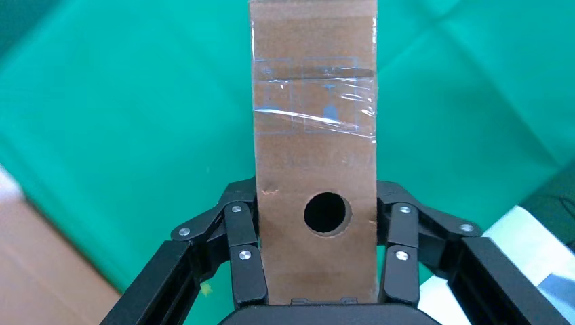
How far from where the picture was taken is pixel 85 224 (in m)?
0.372

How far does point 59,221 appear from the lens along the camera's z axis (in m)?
0.370
